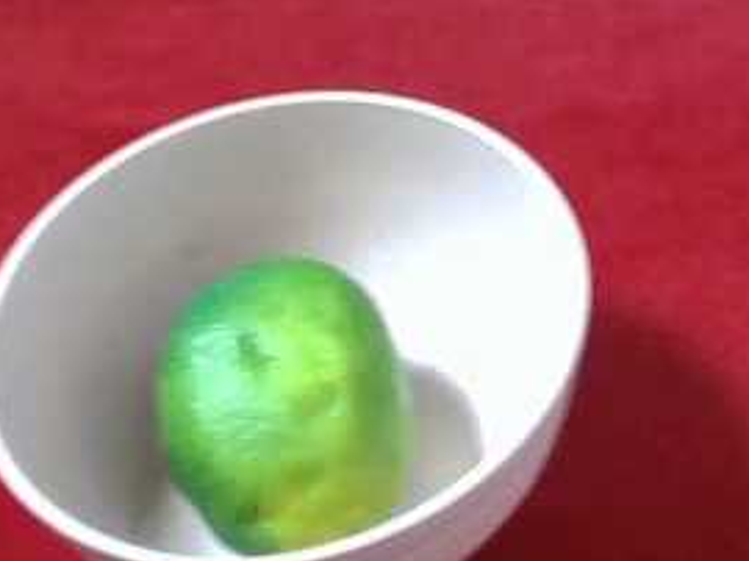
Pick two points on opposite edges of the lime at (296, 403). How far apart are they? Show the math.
Real span: about 6.0 cm
Edge pixels: (162, 430), (401, 382)
Span in the image = sqrt((401 - 162)^2 + (430 - 382)^2) = 244 px
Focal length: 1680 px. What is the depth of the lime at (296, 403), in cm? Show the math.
Distance = focal length * real span / span in the image = 1680 * 6.0 / 244 = 41.3 cm
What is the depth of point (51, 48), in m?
0.585
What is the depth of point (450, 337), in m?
0.468
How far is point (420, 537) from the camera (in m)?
0.369
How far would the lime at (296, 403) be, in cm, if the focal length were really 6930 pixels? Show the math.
Distance = focal length * real span / span in the image = 6930 * 6.0 / 244 = 170.4 cm
